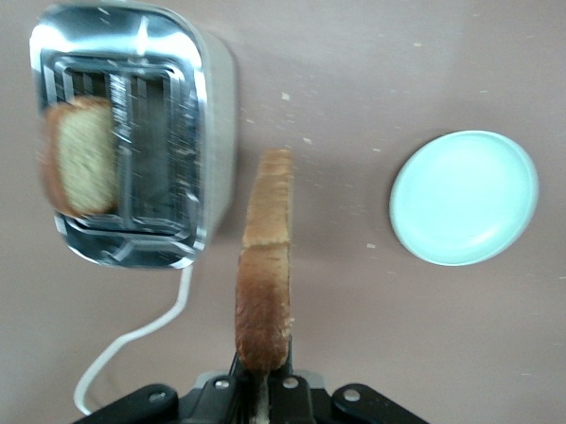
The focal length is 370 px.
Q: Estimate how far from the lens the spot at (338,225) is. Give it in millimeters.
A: 551 mm
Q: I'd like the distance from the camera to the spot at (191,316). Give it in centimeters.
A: 61.2 cm
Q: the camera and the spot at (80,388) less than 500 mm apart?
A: no
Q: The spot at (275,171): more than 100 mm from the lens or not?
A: yes
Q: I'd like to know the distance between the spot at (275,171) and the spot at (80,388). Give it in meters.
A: 0.699 m
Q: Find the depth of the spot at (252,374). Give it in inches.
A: 5.0 in
